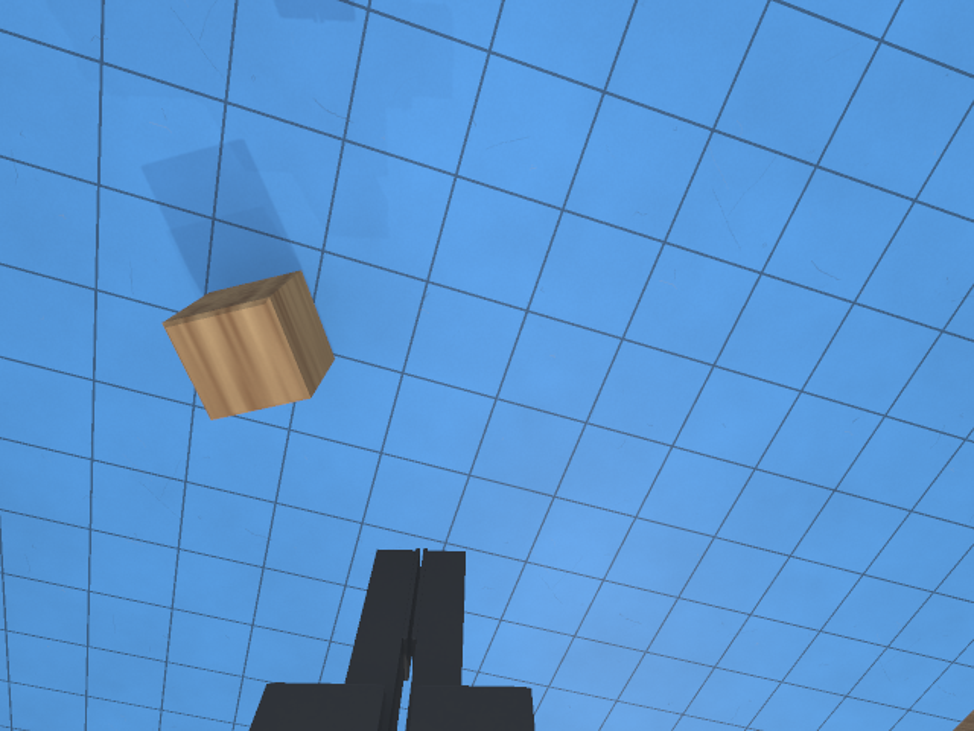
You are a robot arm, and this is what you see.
Sideways move to line up with the cube, please. Give it in inches. Number only. Use signs: + is right.
-2.1
Q: how far are the fingertips from pixel [119, 679]? Give it in inches. Number only.
9.7
Where is pixel [321, 568] left-right relative to the gripper fingers, and how far? Give it in inches. Number only. Count right as positive.
-2.2
In which direction and by how much should the end effector translate sideways to align with pixel [442, 5]? Give it in inches. Number only. Use signs: + is right.
0.1
How far ahead of your fingertips is the cube, counting only the way the gripper faces? Give it in inches. Number only.
2.3
Find the distance between pixel [321, 568] and the camera. Give it in inches. Number only.
9.6
what's the forward distance to pixel [442, 5] from the fingertips along the approach axis
Give it in inches. Number only.
3.6
